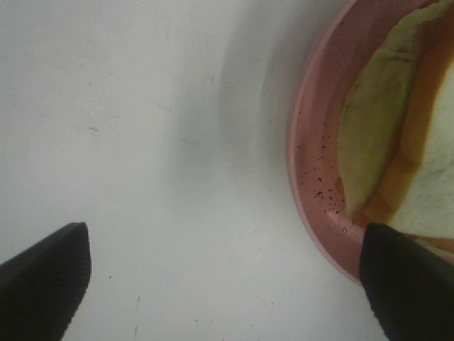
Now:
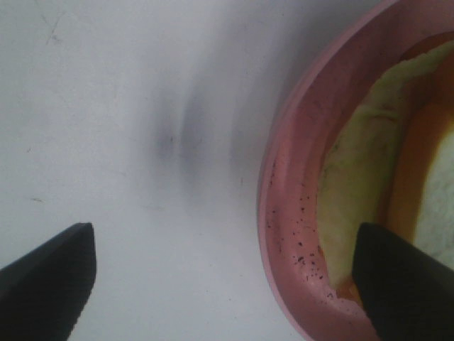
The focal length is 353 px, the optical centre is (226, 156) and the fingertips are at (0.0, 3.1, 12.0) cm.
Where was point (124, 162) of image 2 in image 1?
[170, 98]
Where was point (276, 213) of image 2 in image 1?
[300, 148]
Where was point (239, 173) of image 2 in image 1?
[268, 114]
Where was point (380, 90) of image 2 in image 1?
[397, 35]
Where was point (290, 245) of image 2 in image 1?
[311, 179]
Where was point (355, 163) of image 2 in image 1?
[372, 100]
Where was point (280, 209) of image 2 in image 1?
[304, 145]
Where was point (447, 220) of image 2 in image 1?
[452, 139]
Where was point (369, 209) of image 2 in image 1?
[384, 140]
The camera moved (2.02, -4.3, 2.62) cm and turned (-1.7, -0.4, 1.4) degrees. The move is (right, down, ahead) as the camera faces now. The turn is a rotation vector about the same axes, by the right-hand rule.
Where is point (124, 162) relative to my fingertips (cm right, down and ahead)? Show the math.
In image 1: (170, 98)
Lens distortion: small
With the camera's turn undone = (170, 98) rotated by (1.7, 0.4, -1.4) degrees = (171, 89)
Parallax in y = 89 - 162 = -73 px
Pixels from centre = 89 - 156 = -67 px
Depth = (focal length · move down - pixels from centre · move ahead) / parallax = (353 · (-4.3) - (-67) · 2.62) / (-73) = (-1517.9 - (-175.54)) / (-73) = -1342.36 / (-73) = 18.4 cm
Right of the camera = (x - centre x) · depth / focal length = (124 - 226) · 18.4 / 353 = -5.3 cm
Down from the camera = (y - centre y) · depth / focal length = (162 - 156) · 18.4 / 353 = 0.3 cm
From the fingertips = (right, down, depth) - fingertips = (-5.3, 0.3, 18.4) - (0.0, 3.1, 12.0) = (-5.3, -2.8, 6.4) cm
Would closing now pinch that exact spot? no
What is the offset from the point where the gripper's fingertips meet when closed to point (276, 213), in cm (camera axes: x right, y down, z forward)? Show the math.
In image 1: (300, 148)
Lens distortion: small
With the camera's turn undone = (300, 148) rotated by (1.7, 0.4, -1.4) degrees = (302, 136)
Parallax in y = 136 - 213 = -77 px
Pixels from centre = 136 - 156 = -20 px
Depth = (focal length · move down - pixels from centre · move ahead) / parallax = (353 · (-4.3) - (-20) · 2.62) / (-77) = (-1517.9 - (-52.4)) / (-77) = -1465.5 / (-77) = 19.0 cm
Right of the camera = (x - centre x) · depth / focal length = (276 - 226) · 19.0 / 353 = 2.7 cm
Down from the camera = (y - centre y) · depth / focal length = (213 - 156) · 19.0 / 353 = 3.1 cm
From the fingertips = (right, down, depth) - fingertips = (2.7, 3.1, 19.0) - (0.0, 3.1, 12.0) = (2.7, 0.0, 7.0) cm
Would closing now pinch that exact spot? no
